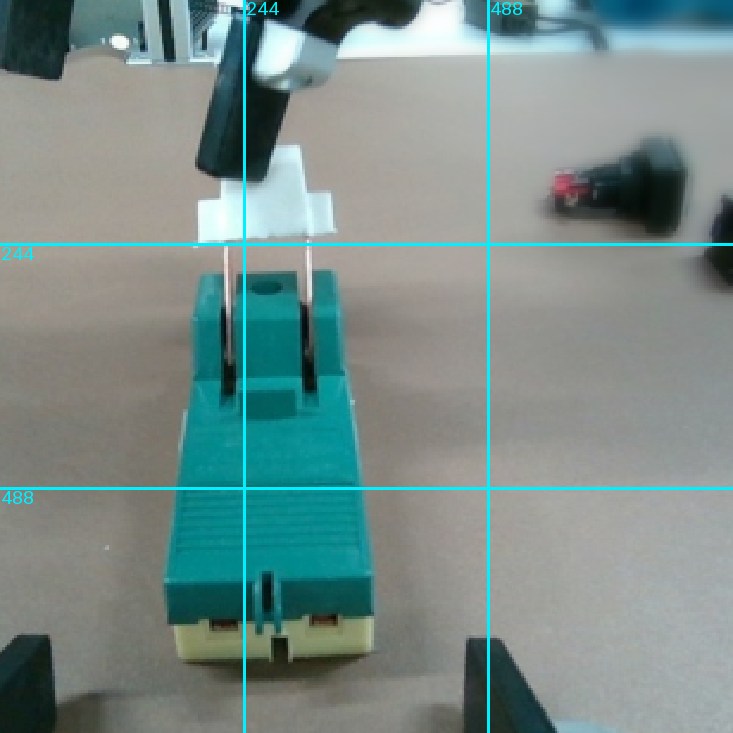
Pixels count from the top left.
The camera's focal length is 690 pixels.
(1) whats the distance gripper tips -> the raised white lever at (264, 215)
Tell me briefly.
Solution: I estimate 13.1 centimeters.
